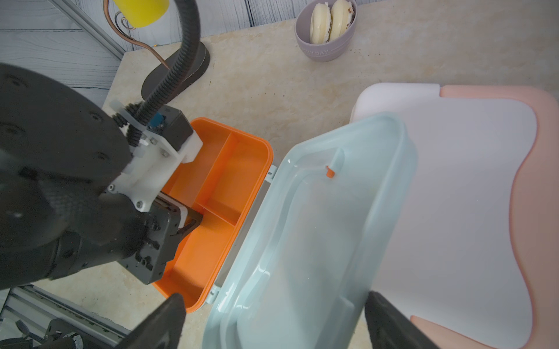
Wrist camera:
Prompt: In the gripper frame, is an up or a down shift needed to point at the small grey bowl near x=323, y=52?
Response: up

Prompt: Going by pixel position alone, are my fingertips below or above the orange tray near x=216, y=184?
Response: below

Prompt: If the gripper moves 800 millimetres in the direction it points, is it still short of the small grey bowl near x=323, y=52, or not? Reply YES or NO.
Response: NO

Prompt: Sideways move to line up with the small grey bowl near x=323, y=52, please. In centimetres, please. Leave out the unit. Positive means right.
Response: 8.6

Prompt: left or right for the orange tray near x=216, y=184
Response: left

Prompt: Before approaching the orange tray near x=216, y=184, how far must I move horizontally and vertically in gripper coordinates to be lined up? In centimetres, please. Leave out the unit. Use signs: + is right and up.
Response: [-8.5, -3.6]

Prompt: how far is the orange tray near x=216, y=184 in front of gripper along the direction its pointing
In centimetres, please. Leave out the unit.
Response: 18.0

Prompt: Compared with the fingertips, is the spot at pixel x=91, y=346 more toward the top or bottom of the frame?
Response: bottom

